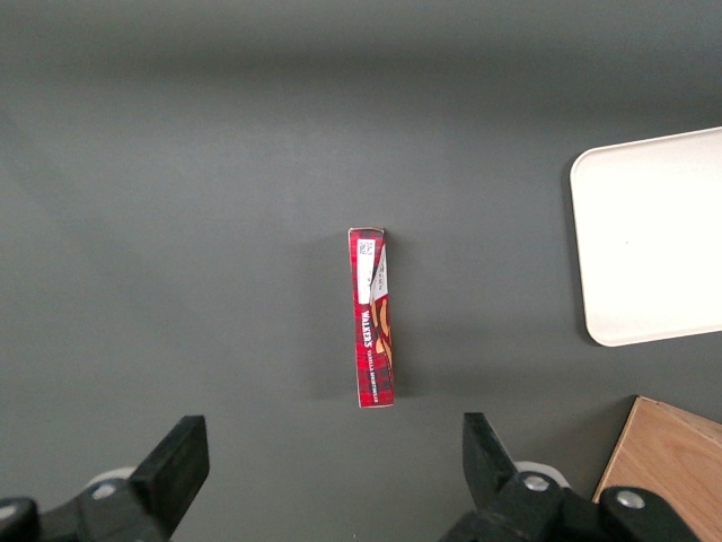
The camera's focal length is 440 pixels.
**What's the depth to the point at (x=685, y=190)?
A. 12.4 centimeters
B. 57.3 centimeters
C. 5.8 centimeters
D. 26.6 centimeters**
B

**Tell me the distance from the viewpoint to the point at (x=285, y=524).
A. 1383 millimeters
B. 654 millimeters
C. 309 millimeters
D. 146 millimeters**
B

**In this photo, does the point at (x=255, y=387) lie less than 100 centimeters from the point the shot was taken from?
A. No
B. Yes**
B

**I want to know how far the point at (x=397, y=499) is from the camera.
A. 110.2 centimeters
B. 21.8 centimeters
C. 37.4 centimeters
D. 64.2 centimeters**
D

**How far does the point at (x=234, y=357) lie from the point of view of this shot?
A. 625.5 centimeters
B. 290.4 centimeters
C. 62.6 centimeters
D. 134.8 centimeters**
C

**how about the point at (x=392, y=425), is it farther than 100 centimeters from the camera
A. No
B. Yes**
A

